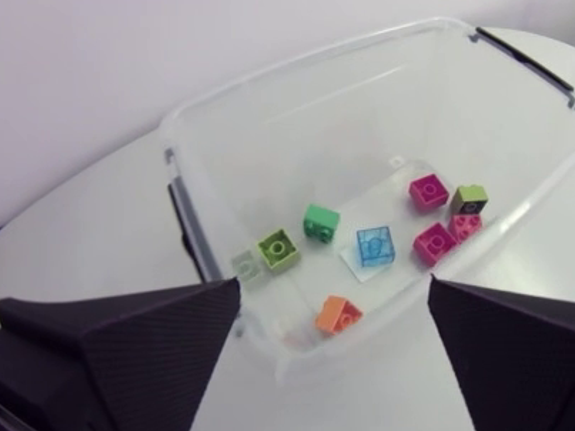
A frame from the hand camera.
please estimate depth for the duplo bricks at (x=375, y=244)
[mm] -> Close to 301mm.
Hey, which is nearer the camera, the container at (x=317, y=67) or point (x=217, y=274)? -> Point (x=217, y=274) is closest.
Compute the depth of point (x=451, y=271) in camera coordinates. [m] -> The camera is 0.120m from point (x=451, y=271).
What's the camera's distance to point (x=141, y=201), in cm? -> The depth is 41.3cm.
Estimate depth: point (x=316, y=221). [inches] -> It's roughly 12.2in from the lens.
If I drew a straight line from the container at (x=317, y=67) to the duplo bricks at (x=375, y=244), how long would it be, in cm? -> About 17.1cm.
